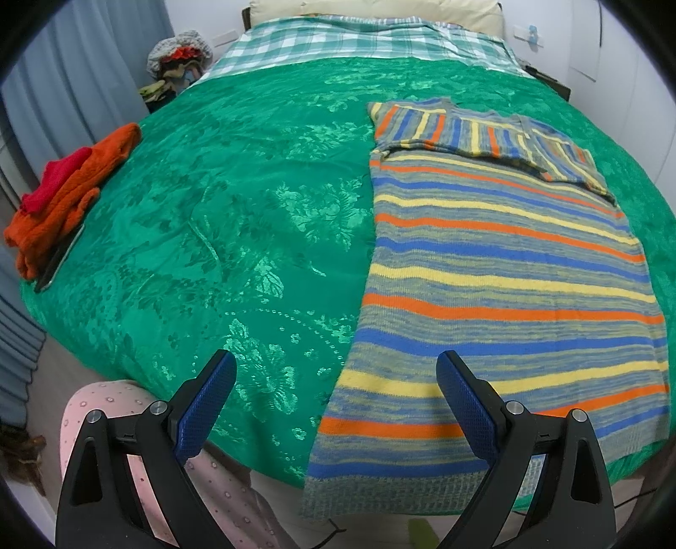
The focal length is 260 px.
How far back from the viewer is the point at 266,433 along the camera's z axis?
0.133m

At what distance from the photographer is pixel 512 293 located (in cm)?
16.3

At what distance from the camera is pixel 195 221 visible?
0.840ft

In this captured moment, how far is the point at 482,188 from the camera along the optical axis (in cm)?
23.0

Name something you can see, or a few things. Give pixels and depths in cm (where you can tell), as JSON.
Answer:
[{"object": "striped knit sweater", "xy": [499, 270], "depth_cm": 17.6}, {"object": "green bedspread", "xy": [237, 220], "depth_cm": 24.5}, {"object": "checked sheet", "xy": [359, 38]}]

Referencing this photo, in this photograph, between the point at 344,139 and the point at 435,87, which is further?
the point at 435,87

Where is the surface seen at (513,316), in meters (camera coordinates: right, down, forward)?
(0.128, 0.025, 0.154)

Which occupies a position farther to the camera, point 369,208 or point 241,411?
point 369,208

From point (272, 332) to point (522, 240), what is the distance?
223 mm

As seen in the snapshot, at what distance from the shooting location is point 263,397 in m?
0.144

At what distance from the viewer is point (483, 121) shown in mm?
325

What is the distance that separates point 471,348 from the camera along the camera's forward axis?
0.484 ft

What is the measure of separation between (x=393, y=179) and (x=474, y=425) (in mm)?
232

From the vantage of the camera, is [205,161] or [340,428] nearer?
[340,428]

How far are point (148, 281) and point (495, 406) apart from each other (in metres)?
0.278

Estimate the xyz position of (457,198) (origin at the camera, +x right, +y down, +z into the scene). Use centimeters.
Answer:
(11.8, -7.9, 22.3)

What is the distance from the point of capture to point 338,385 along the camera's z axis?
139mm

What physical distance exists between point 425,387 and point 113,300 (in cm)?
29.1
